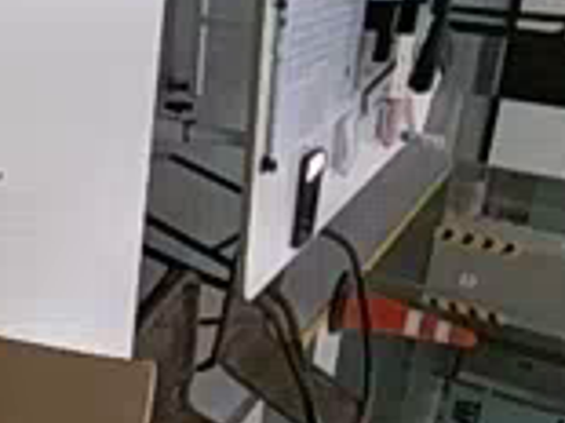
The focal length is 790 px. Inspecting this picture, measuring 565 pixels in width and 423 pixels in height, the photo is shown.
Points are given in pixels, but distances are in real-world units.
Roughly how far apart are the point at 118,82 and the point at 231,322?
1.55 m

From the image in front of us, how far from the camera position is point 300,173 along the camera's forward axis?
1.24m

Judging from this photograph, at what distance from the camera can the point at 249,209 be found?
1094 mm

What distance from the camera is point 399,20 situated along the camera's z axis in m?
1.31

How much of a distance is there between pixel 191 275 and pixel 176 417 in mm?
370

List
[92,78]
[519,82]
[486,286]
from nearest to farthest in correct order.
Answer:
[92,78]
[486,286]
[519,82]

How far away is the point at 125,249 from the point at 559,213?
9.86m

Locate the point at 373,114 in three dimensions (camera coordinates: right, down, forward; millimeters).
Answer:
(164, -186, 1582)

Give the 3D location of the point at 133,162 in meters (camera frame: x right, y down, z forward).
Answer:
(-0.101, -0.033, 0.526)

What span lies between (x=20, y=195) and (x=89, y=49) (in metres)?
0.10

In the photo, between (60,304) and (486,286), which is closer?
(60,304)

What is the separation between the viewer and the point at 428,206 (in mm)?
8875

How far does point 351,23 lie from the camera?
50.71 inches

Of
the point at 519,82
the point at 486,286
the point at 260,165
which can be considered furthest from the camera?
the point at 519,82

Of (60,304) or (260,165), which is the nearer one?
(60,304)

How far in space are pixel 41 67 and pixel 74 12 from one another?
4.0 cm

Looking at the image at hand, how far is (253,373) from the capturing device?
206.2 cm

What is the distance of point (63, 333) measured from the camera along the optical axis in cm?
49.4

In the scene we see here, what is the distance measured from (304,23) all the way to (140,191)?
1.982 ft

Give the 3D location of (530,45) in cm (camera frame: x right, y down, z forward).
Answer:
(269.3, -187.1, 962.5)

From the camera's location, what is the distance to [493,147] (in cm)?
994.6

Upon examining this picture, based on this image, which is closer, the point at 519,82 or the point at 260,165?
the point at 260,165

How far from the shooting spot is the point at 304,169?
124.2cm
